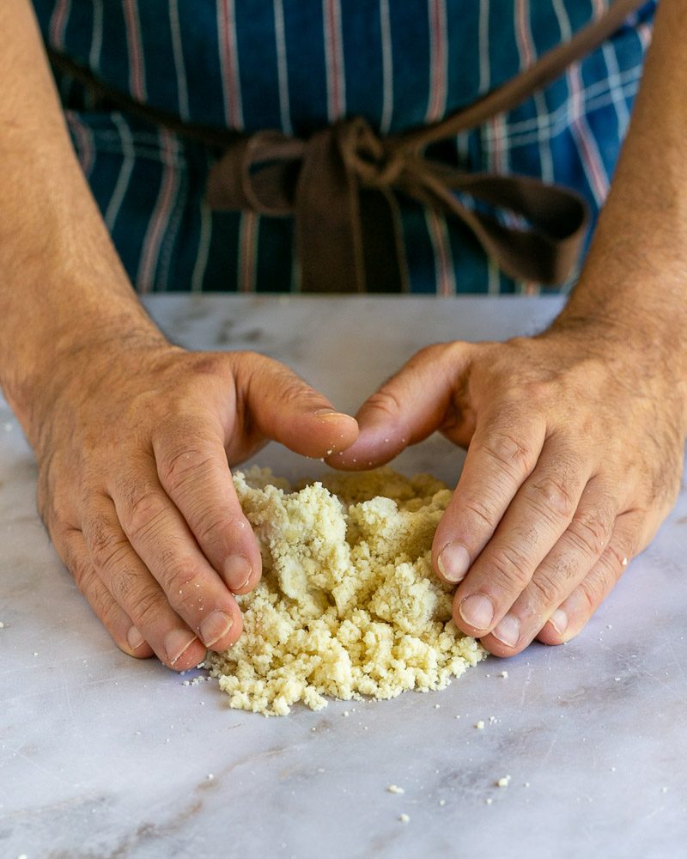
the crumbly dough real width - 125 millimetres
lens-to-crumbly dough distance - 730 millimetres
